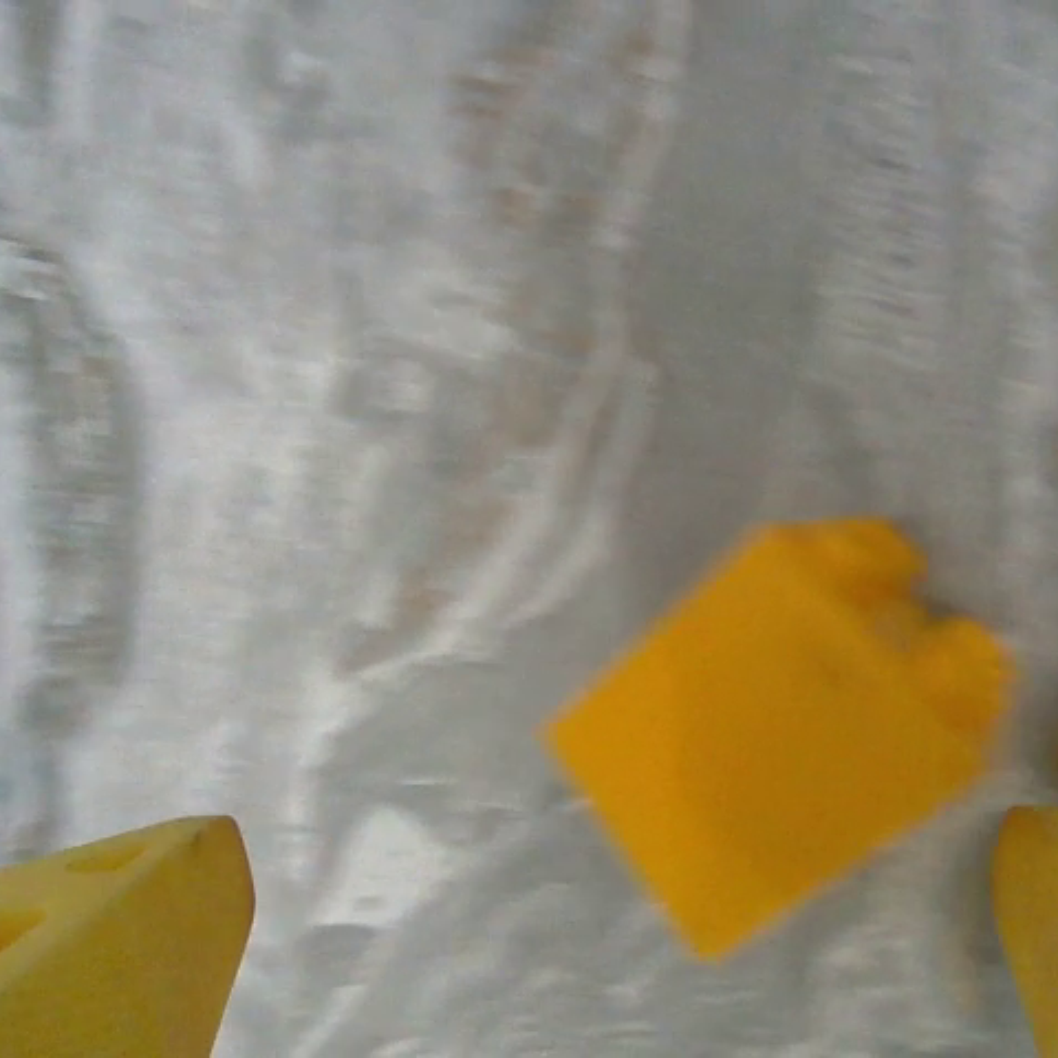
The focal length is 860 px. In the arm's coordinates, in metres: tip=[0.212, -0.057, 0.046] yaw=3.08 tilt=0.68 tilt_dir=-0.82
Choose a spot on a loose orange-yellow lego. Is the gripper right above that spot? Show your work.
Loose orange-yellow lego: pixel (776, 715)
Where the gripper would land: (642, 843)
Error right in the picture ~ 0.015 m
Error up in the picture ~ 0.016 m
Picture right, in the arm's axes = (cos(yaw), sin(yaw)) = (cos(3.08), sin(3.08)) = (-0.998, 0.062)
Picture up, in the arm's axes = (-sin(yaw), cos(yaw)) = (-0.062, -0.998)
Move = error right * picture right + error up * picture up = 0.015 * (-0.998, 0.062) + 0.016 * (-0.062, -0.998) = (-0.016, -0.015) m
New position = tip + move = (0.212, -0.057) + (-0.016, -0.015) = (0.196, -0.072) m
Length of the move = sqrt((-0.016)**2 + (-0.015)**2) = 0.022 m
Lined up (within 0.02 m)? 0.022 >= 0.02, so no
